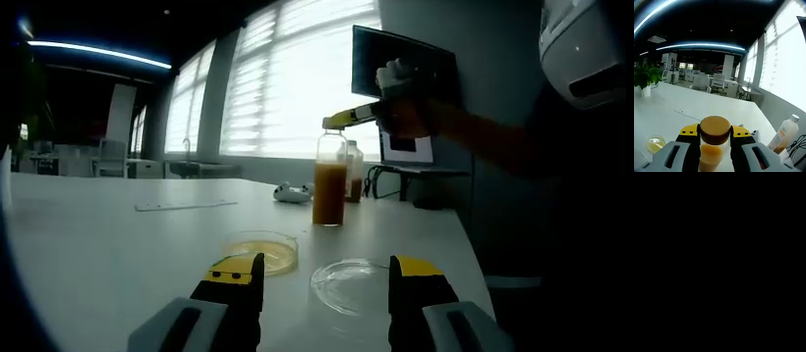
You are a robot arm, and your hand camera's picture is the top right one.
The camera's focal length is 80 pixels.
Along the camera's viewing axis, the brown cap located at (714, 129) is 86mm out.
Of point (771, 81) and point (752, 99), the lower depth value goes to point (771, 81).
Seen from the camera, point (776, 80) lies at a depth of 1107mm.
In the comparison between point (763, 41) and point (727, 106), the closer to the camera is point (727, 106).
